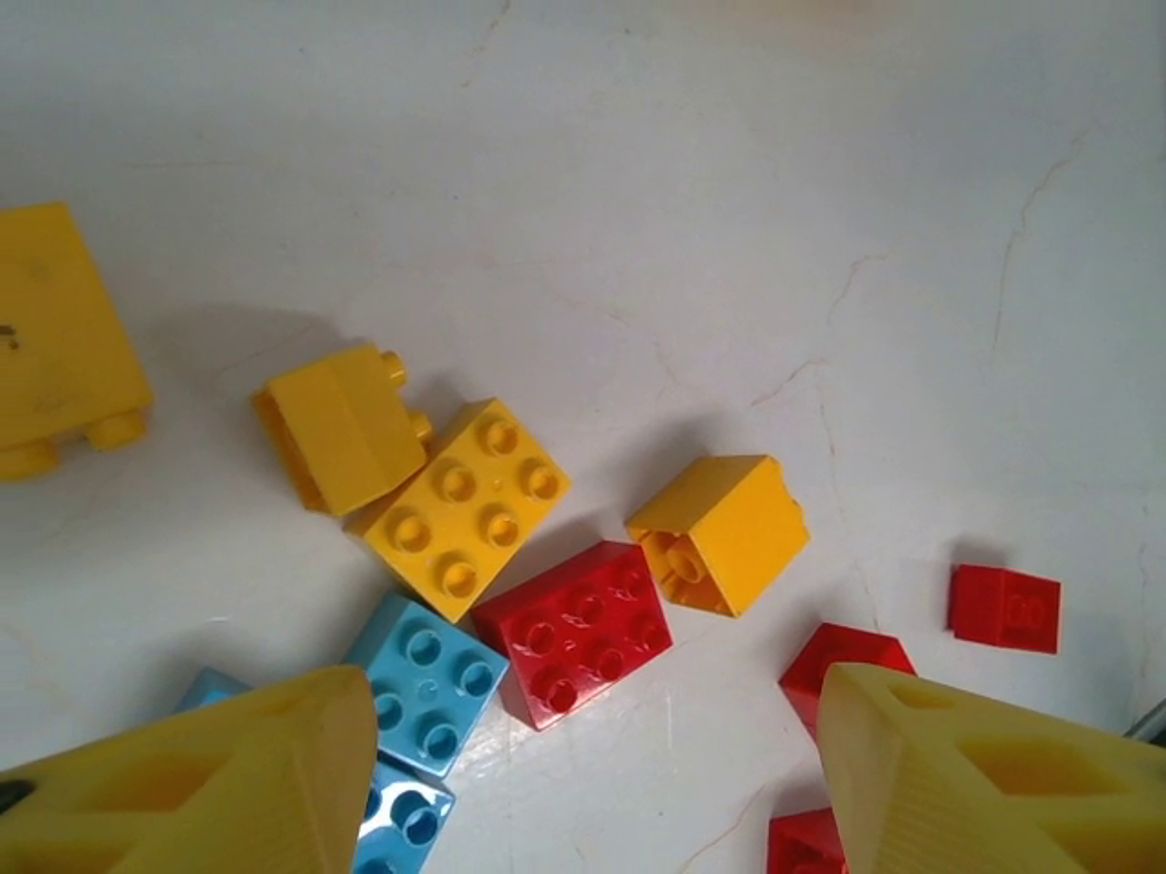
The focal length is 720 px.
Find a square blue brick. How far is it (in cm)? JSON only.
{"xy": [434, 678], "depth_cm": 16.9}
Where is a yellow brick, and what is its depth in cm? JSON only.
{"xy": [447, 532], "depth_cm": 17.3}
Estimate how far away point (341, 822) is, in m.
0.083
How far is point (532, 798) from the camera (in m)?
0.202
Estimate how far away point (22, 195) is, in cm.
14.8
